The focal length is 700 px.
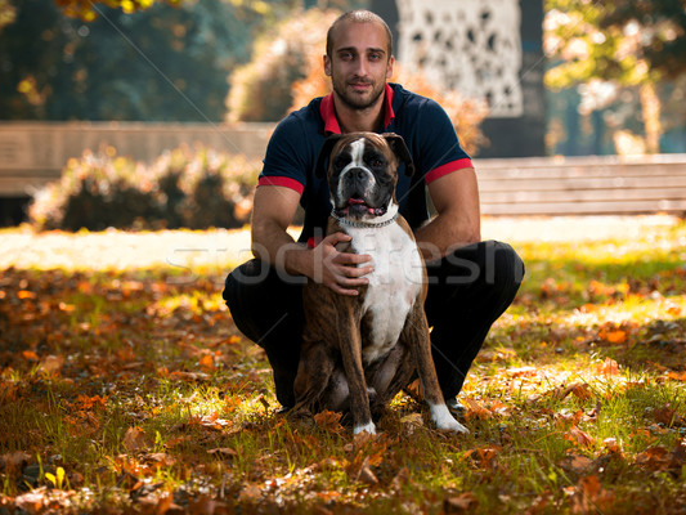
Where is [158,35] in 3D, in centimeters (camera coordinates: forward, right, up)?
(3654, -954, 1150)

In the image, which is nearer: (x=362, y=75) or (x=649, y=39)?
(x=362, y=75)

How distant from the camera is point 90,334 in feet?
20.0

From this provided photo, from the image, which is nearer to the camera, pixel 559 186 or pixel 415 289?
pixel 415 289

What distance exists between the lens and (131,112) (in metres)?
34.8

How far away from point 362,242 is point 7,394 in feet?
8.01

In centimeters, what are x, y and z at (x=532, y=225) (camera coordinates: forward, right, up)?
(1400, 376, 63)

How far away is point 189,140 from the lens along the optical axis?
18644mm

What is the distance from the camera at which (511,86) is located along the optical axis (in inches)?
887

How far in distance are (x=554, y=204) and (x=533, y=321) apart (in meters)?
11.4

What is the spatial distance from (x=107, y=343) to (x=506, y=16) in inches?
781

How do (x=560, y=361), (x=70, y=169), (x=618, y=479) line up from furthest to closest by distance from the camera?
(x=70, y=169) > (x=560, y=361) > (x=618, y=479)

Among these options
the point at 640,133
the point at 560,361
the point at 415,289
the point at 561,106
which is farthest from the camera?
the point at 561,106

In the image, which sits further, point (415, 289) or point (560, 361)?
point (560, 361)

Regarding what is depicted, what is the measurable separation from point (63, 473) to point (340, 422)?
1.34 m

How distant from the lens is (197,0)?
40.2 m

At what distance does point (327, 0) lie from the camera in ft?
139

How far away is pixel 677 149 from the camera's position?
234ft

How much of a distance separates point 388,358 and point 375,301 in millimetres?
406

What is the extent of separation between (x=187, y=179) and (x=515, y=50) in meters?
12.4

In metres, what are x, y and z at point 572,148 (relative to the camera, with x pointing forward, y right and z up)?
(72.48, 23.56, 11.18)

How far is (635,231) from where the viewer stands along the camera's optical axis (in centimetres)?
1212

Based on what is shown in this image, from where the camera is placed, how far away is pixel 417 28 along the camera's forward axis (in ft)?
72.4
